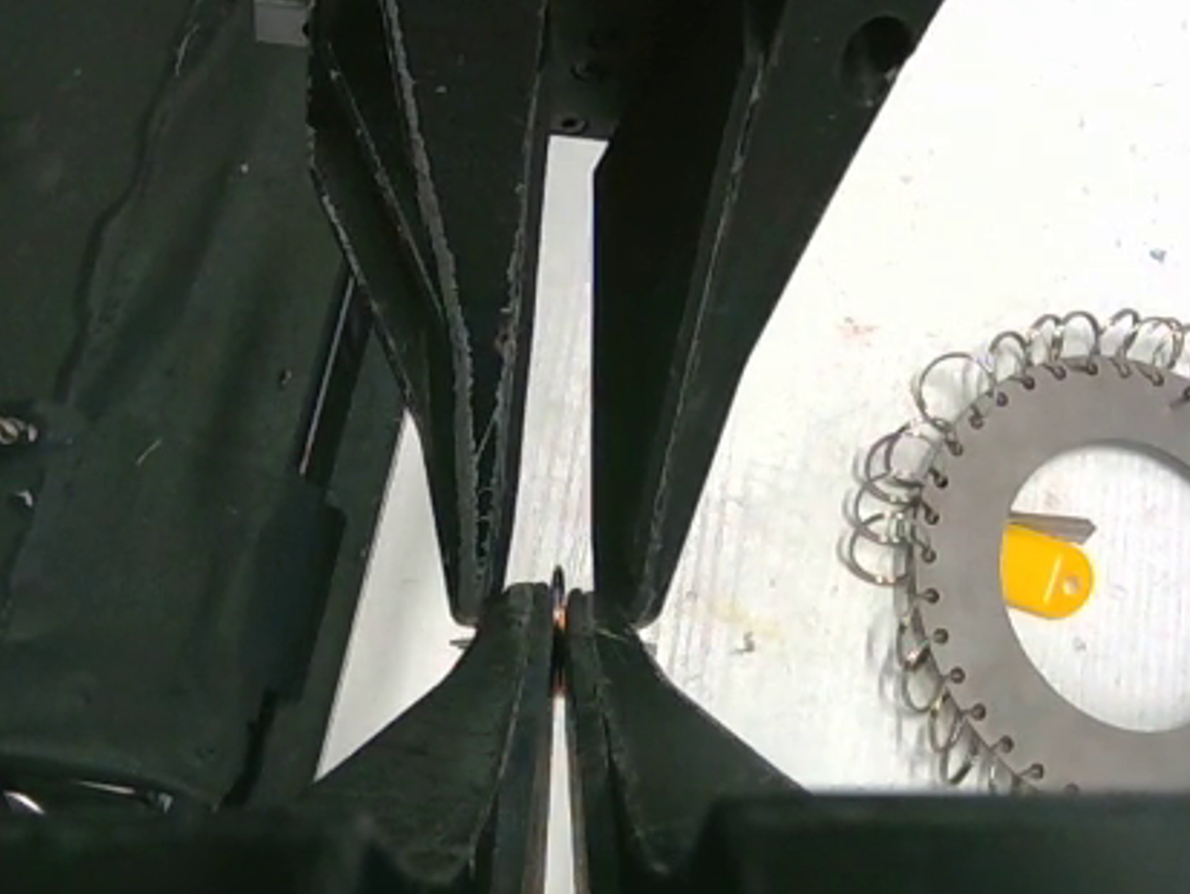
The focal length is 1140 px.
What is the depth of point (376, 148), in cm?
14.9
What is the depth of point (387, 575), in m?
0.304
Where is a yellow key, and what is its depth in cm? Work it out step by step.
Position in the image: (1047, 569)
Opposite edges: (1029, 616), (1057, 537)
Apparent size = sqrt((1057 - 1029)^2 + (616 - 537)^2) = 84 px
True size: about 2.5 cm
Depth = focal length * true size / apparent size = 1140 * 2.5 / 84 = 33.9 cm
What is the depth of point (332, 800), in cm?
8.1
